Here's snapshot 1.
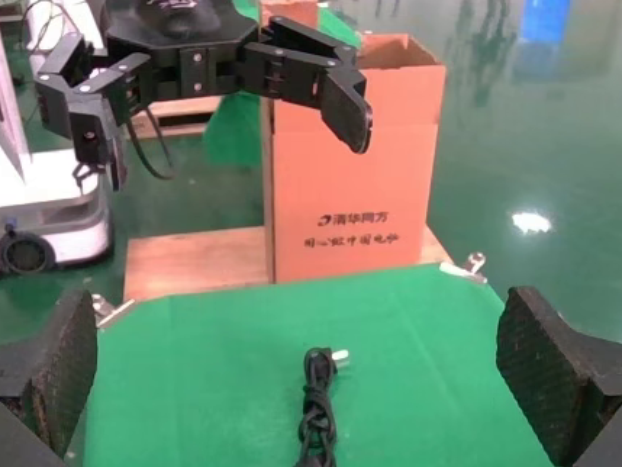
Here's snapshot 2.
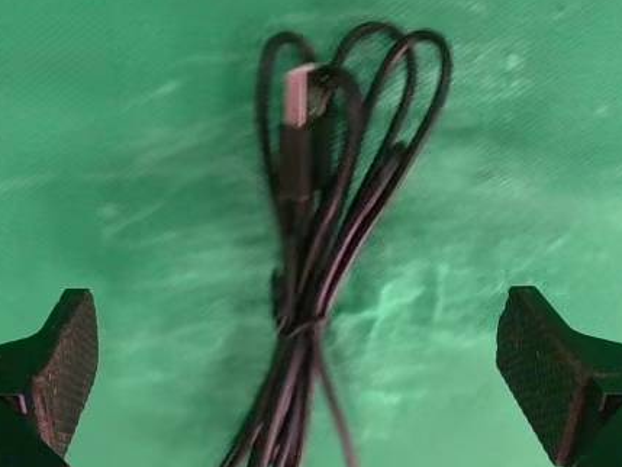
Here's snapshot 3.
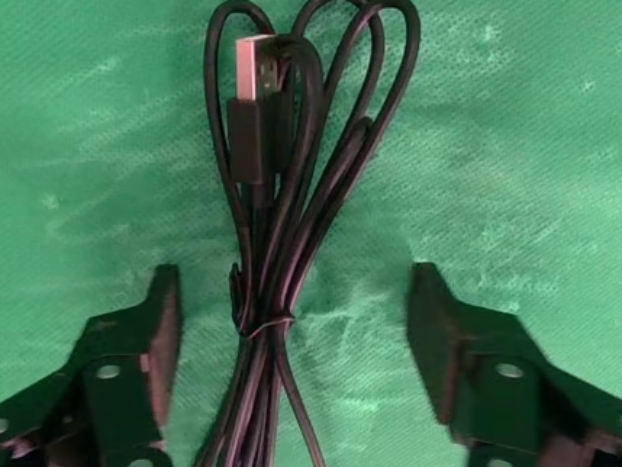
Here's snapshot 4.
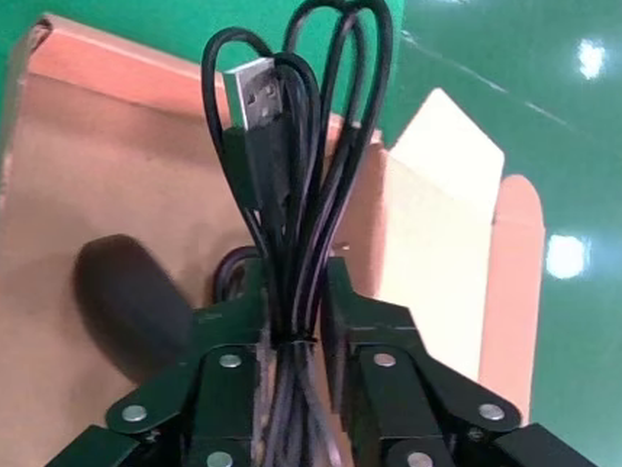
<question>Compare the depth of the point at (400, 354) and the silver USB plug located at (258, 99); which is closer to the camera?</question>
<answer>the point at (400, 354)</answer>
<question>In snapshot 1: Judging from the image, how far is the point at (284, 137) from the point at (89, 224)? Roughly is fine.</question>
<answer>3 ft</answer>
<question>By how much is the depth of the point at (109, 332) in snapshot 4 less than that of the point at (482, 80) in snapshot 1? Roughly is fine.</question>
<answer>11 ft</answer>
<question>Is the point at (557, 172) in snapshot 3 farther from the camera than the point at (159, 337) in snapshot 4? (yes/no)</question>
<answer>no</answer>
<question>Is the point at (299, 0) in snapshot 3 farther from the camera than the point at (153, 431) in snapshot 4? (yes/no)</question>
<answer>yes</answer>
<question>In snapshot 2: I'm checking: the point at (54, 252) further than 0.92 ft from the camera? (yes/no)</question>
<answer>no</answer>
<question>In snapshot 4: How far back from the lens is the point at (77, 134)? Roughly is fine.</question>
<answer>1 ft</answer>
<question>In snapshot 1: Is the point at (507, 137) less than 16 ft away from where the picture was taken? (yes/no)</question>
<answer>yes</answer>
